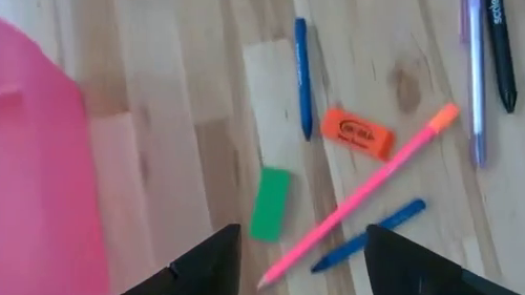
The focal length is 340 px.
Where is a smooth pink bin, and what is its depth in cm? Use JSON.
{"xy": [22, 254], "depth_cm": 23.9}
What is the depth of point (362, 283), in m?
0.227
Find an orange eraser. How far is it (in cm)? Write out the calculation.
Location: (347, 128)
Opposite edges: (324, 119), (390, 146)
Apparent size = sqrt((390 - 324)^2 + (146 - 119)^2) = 71 px
True size ≈ 4.9 cm
Distance from the camera = focal length * true size / apparent size = 340 * 4.9 / 71 = 23.5 cm
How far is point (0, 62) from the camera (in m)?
0.227
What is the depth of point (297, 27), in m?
0.242
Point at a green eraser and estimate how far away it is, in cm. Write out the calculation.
Location: (274, 178)
Opposite edges: (263, 240), (277, 169)
Apparent size = sqrt((277 - 263)^2 + (240 - 169)^2) = 72 px
True size ≈ 4.9 cm
Distance from the camera = focal length * true size / apparent size = 340 * 4.9 / 72 = 23.1 cm
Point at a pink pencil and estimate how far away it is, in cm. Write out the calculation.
Location: (440, 122)
Opposite edges: (259, 289), (456, 107)
Apparent size = sqrt((456 - 259)^2 + (289 - 107)^2) = 268 px
True size ≈ 18.2 cm
Distance from the camera = focal length * true size / apparent size = 340 * 18.2 / 268 = 23.1 cm
